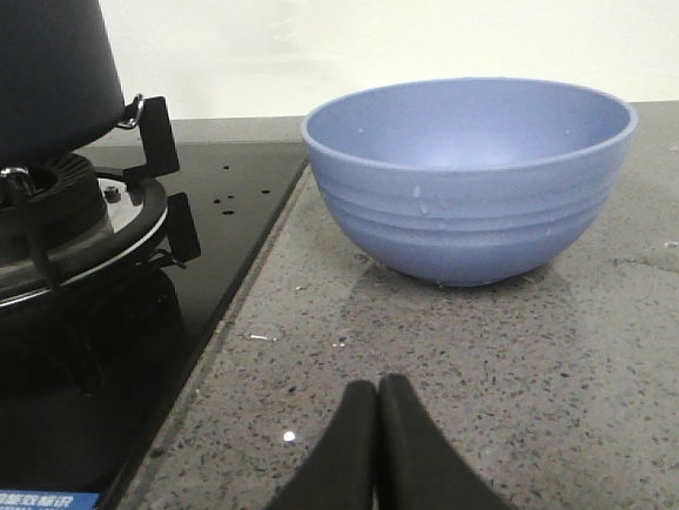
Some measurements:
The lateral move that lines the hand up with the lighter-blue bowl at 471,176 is 33 millimeters to the right.
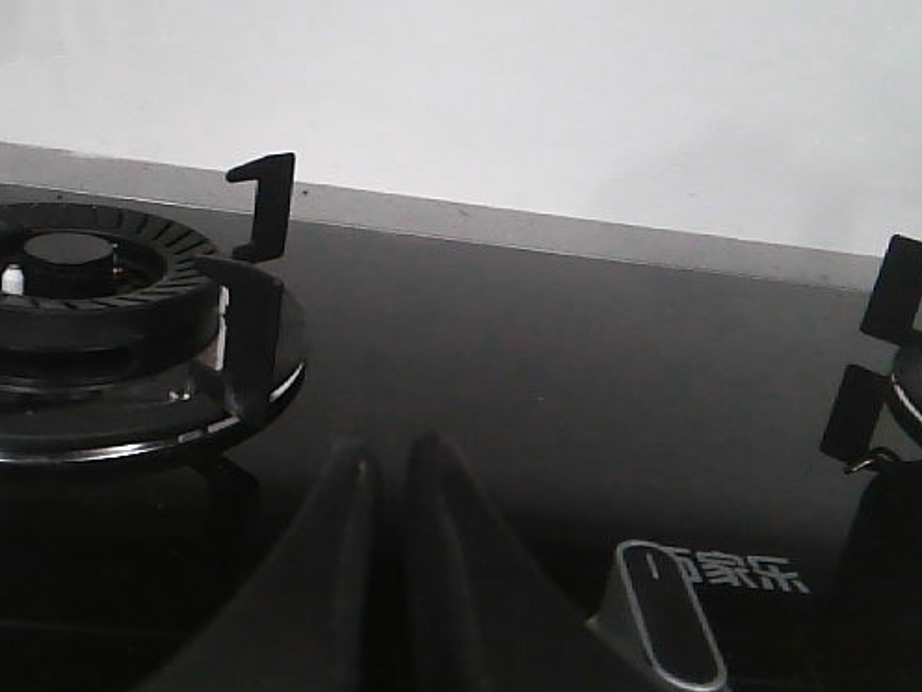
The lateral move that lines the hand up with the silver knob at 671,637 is 55 millimeters to the right.
